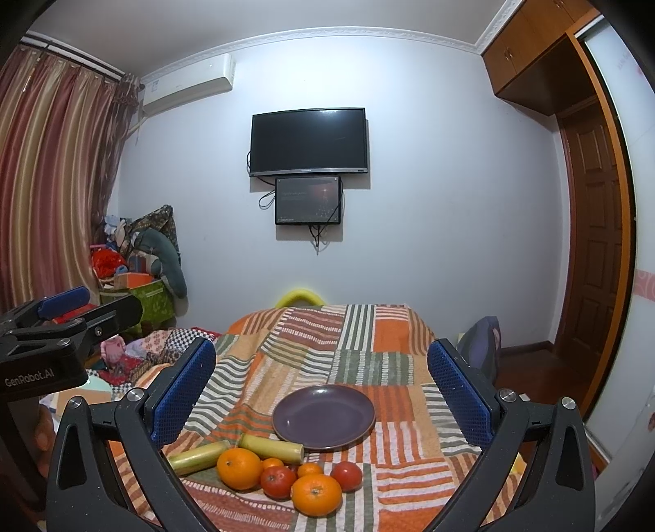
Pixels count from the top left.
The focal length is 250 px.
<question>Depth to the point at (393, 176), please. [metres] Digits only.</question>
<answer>1.42</answer>
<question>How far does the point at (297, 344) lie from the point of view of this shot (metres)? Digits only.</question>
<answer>0.70</answer>
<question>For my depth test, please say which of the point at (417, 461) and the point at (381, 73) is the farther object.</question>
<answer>point at (381, 73)</answer>
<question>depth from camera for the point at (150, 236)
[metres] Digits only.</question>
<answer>1.46</answer>
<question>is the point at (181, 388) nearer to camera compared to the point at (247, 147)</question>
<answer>Yes.</answer>
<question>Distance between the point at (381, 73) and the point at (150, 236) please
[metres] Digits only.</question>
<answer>1.96</answer>
